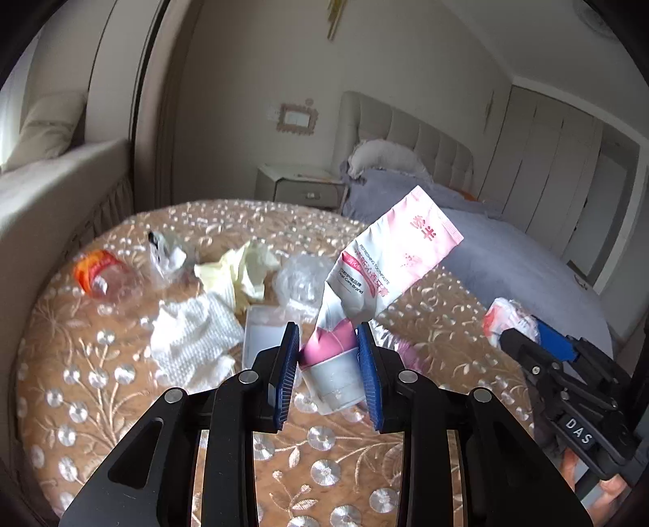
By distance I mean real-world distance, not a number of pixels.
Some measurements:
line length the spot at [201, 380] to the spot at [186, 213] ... 41 centimetres.
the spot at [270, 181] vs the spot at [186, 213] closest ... The spot at [186, 213].
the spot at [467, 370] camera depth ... 28 centimetres.
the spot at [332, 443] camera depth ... 18 centimetres.
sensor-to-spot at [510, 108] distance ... 224 centimetres.
